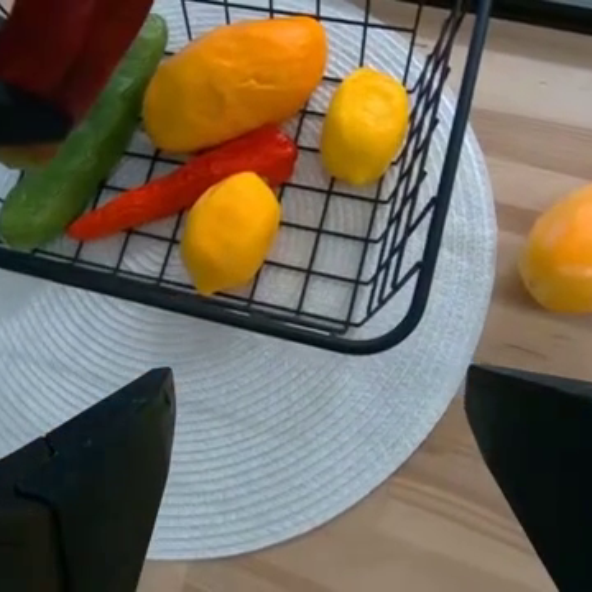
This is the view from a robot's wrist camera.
Does the slimmer red chilli appear on the left or right relative to the tool tip?
A) right B) left
B) left
How much reach is still needed along the approach axis to get level with the slimmer red chilli?
A) 143mm B) 225mm C) 90mm
B) 225mm
